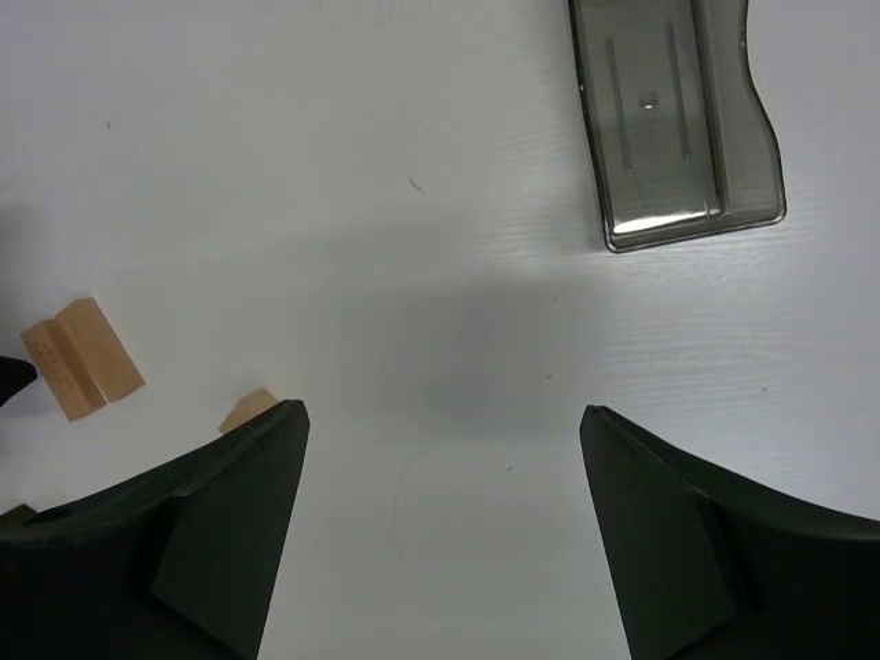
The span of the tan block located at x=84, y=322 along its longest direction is 7.7 centimetres.
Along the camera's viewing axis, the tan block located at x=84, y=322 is 38.2 centimetres out.
